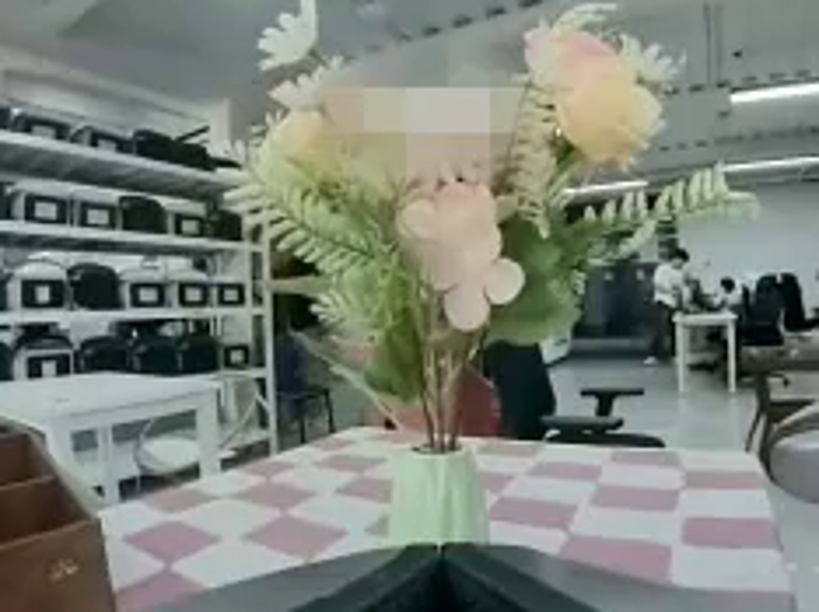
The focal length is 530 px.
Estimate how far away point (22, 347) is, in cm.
214.0
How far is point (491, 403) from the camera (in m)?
2.100
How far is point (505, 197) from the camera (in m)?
0.190
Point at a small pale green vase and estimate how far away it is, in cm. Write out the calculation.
Pixel: (435, 494)
Edges: (393, 494), (484, 494)
Size in the image = 484 − 393 = 91 px
Physical size ≈ 4.7 cm
Depth = focal length × physical size / size in the image = 530 × 4.7 / 91 = 27.4 cm
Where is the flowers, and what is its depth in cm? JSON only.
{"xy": [435, 187], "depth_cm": 18.5}
